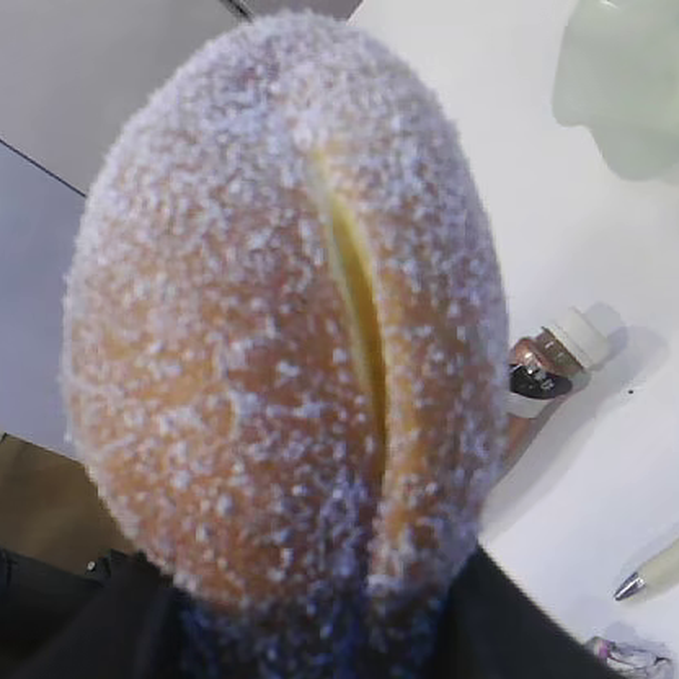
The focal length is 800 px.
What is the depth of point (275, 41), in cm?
9.2
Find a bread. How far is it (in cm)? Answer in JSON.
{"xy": [283, 374], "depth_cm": 8.2}
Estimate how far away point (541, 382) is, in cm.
41.8
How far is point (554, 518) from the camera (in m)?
0.417
